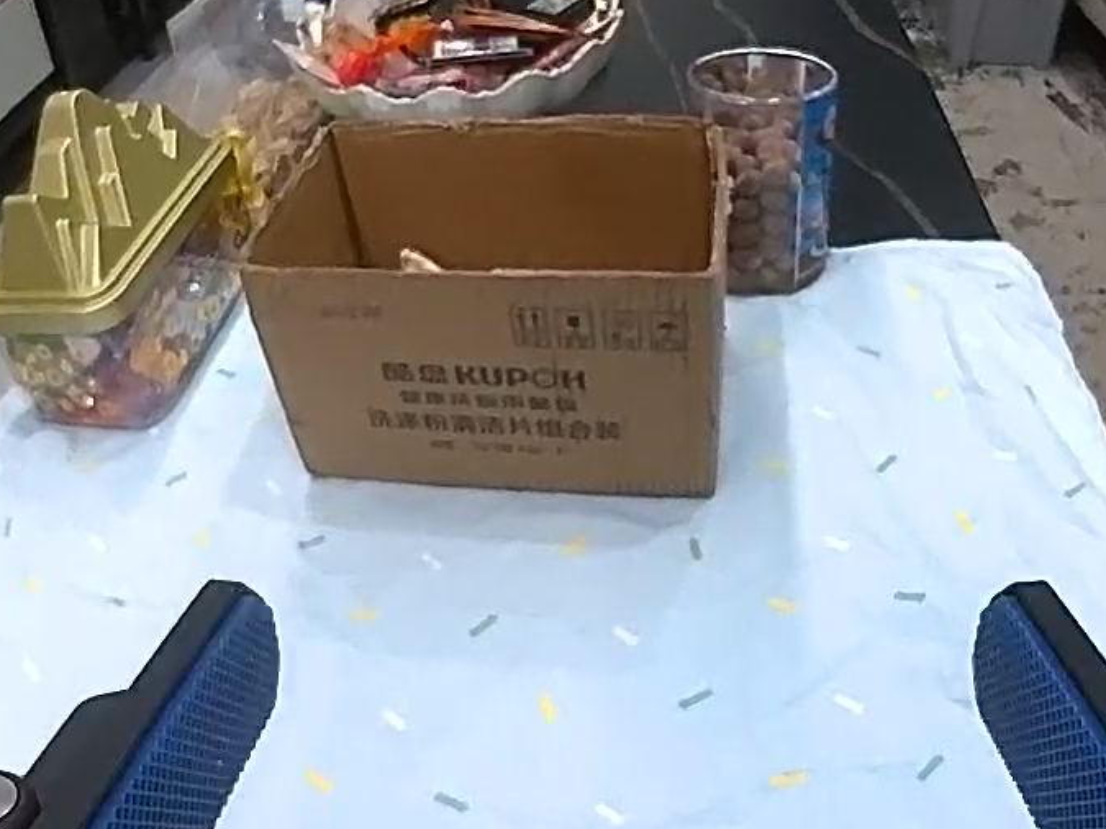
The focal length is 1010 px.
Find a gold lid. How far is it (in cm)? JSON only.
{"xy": [123, 179], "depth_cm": 58.8}
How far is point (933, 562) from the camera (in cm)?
48.7
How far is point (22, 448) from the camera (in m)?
0.584
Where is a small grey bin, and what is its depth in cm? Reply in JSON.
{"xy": [998, 17], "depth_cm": 180.2}
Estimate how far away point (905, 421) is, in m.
0.568
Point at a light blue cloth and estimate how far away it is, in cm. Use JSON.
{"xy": [615, 808], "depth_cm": 39.4}
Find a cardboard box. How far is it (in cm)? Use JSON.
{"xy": [551, 356], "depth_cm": 47.9}
